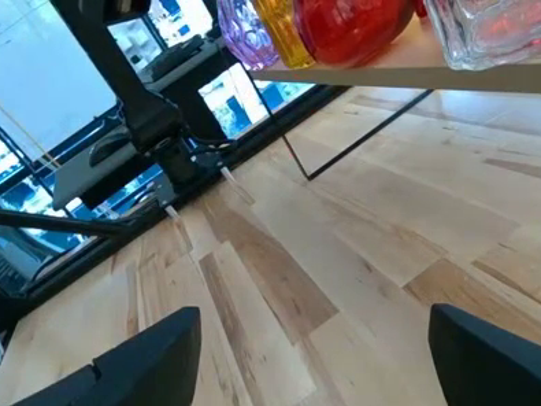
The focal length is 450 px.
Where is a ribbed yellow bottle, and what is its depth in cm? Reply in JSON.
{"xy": [296, 59], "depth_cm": 32.9}
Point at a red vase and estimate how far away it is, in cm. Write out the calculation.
Pixel: (347, 28)
Endpoints: (300, 33), (399, 33)
Apparent size = 399 - 300 = 99 px
Actual size ~ 5.5 cm
Distance from the camera = focal length * actual size / apparent size = 450 * 5.5 / 99 = 25.0 cm
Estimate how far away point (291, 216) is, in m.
0.50
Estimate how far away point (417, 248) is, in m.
0.34
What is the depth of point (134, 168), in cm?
106.8
